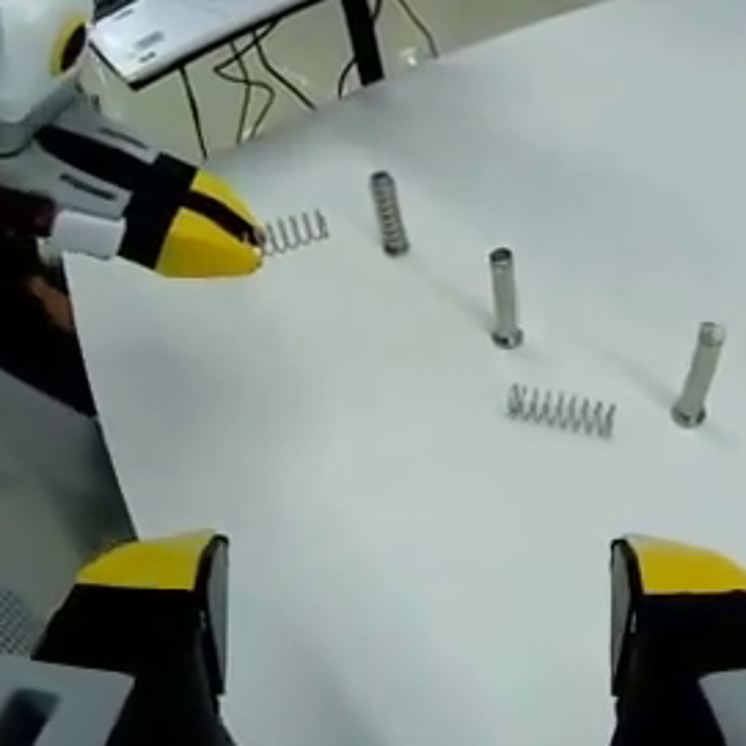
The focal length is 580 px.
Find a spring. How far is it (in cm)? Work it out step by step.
Pixel: (562, 411)
Edge pixels: (506, 399), (611, 422)
Size in pixels = √((611 - 506)² + (422 - 399)²) = 107 px
Actual size ≈ 5.3 cm
Depth = focal length · actual size / size in pixels = 580 · 5.3 / 107 = 28.7 cm
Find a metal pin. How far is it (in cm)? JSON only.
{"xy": [692, 406], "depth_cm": 24.4}
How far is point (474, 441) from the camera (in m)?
0.27
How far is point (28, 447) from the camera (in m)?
0.26
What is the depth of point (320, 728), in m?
0.18
